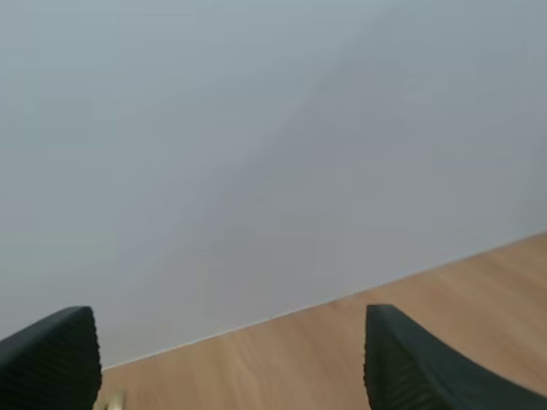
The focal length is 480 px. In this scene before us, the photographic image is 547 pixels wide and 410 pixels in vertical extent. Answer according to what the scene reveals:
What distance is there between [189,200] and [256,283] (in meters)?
0.121

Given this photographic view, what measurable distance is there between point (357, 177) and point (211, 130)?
0.167 m

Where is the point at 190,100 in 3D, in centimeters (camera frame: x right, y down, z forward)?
(-7.7, -9.8, 45.2)

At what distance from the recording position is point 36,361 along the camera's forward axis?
9.2 cm

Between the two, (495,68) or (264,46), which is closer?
(264,46)

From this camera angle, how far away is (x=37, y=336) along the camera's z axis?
9.4cm

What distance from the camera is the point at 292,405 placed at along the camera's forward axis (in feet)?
1.384

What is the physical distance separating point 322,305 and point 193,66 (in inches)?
11.88

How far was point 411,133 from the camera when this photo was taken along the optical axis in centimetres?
52.7

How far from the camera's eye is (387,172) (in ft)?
1.747

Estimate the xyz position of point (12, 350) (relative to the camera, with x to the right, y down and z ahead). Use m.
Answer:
(-0.048, 0.027, 0.088)

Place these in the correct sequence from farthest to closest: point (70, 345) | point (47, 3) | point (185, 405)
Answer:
1. point (185, 405)
2. point (47, 3)
3. point (70, 345)

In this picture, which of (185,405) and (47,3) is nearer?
(47,3)

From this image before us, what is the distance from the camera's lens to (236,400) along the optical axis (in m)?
0.441

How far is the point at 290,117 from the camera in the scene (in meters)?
0.484

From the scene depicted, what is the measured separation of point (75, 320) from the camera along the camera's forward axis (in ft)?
0.356

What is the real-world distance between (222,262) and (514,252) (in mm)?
364

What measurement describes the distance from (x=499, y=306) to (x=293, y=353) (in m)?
0.222

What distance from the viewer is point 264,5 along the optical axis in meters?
0.444

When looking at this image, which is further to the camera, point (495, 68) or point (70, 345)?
point (495, 68)

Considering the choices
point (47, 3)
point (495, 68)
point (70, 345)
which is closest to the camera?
point (70, 345)

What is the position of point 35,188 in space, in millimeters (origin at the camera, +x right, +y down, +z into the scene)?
(-216, -15, 437)

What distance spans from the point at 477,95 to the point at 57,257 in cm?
47.5
